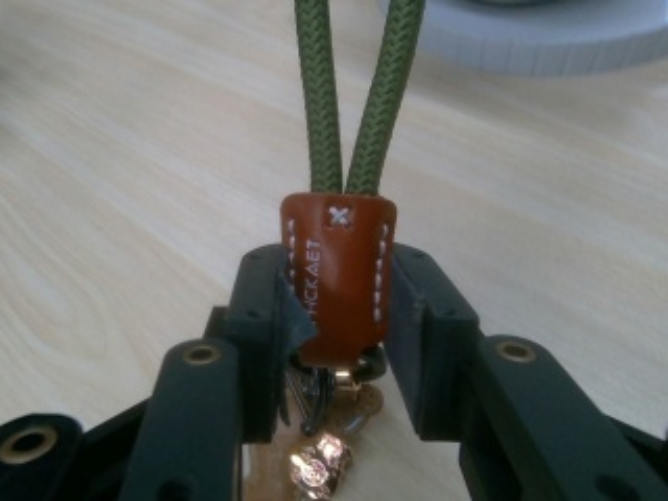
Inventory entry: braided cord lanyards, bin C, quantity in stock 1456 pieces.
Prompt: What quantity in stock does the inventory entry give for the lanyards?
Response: 1456 pieces

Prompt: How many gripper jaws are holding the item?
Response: Two

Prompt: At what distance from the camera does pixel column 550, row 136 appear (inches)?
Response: 6.9 in.

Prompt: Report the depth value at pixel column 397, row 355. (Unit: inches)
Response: 3.3 in.

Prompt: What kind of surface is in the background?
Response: A light wood-grain surface

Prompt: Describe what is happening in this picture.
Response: A dark gripper is pinching a brown leather piece with white stitching, which has a green braided cord coming out of its top. Metal hardware and a shiny, copper-coloured ornament hang below it. A pale, round-edged object is partly visible at the top right, on a light wood-grain surface.

